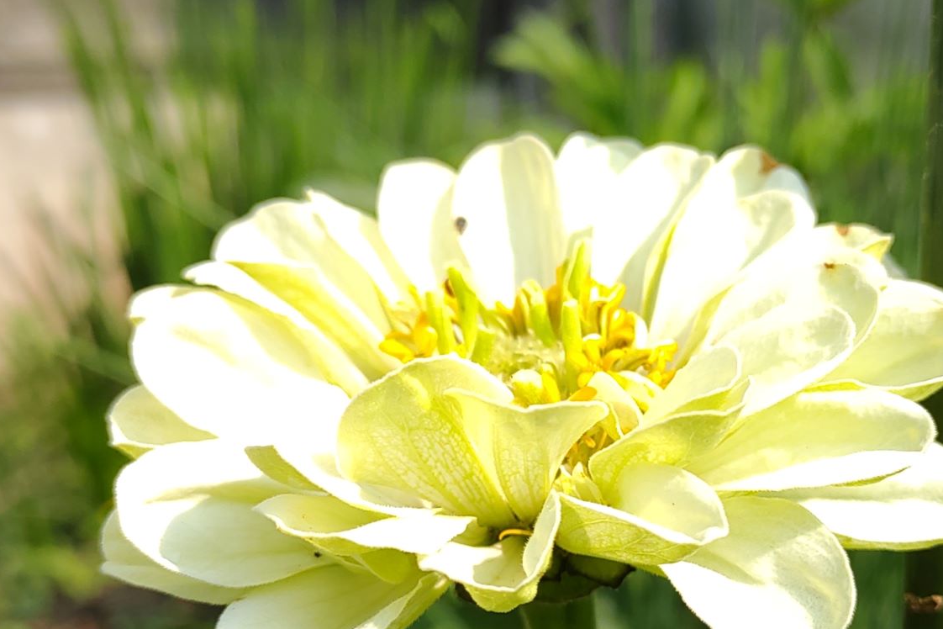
In the real world, how long is the flower center @ (539, 335)? Answer: 3.1 centimetres
What distance is the cream colored petal @ (819, 442) from the camera at? Answer: 17.3 centimetres
Find the distance between the flower center @ (539, 335) and the camera. Answer: 19.9 centimetres
